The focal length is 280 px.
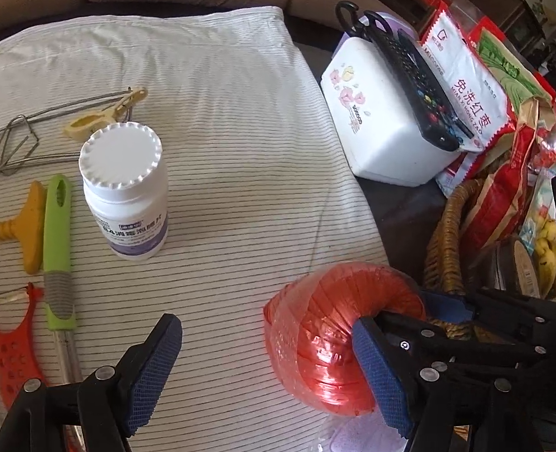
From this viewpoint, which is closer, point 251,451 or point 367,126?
point 251,451

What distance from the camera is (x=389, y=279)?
0.473ft

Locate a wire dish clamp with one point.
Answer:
(20, 145)

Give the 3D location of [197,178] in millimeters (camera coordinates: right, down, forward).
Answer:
(-68, -41, 228)

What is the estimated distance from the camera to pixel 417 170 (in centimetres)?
27.7

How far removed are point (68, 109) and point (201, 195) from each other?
181 mm

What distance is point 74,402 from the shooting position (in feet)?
0.18

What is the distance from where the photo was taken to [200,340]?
17.4 centimetres

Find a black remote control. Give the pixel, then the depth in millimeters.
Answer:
(426, 90), 216 millimeters

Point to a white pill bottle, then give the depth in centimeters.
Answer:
(124, 194), 11.3 centimeters

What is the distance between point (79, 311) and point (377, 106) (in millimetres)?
304

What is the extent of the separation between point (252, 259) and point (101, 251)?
0.12 metres

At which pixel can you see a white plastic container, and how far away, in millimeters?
(381, 122), 235 millimeters

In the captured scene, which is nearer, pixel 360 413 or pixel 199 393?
pixel 360 413

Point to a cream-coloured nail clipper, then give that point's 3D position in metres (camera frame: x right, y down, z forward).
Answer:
(92, 122), at (-0.160, -0.093, 0.191)

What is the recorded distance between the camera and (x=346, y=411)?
0.12 m

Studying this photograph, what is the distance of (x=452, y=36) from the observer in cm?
23.2

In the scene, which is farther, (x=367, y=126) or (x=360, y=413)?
(x=367, y=126)

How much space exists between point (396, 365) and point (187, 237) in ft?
0.56

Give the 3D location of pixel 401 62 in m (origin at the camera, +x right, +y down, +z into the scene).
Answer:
(0.124, -0.165, 0.225)

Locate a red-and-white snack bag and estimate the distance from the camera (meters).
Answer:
(467, 86), 0.229 meters

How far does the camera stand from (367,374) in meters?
0.10

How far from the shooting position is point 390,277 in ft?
0.48
